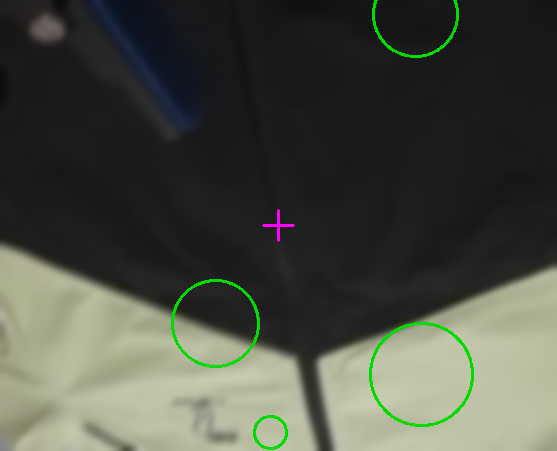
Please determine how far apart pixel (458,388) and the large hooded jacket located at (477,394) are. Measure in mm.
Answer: 18 mm
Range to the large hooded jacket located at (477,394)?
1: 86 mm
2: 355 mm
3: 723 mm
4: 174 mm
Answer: 2
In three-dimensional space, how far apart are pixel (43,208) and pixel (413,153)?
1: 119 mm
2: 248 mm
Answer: 2
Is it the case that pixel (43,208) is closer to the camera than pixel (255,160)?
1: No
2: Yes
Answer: 1
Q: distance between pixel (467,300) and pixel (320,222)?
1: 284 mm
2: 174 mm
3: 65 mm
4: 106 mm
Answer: 4
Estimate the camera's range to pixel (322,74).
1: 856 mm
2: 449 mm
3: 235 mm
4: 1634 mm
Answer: 3
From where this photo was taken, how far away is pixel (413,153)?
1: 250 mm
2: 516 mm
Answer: 1
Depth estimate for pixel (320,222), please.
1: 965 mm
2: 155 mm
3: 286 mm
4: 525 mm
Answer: 3
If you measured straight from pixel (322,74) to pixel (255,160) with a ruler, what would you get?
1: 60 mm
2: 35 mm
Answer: 1
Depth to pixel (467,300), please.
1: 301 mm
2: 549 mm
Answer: 1
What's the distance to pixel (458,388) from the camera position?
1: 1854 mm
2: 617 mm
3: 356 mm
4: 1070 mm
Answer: 3
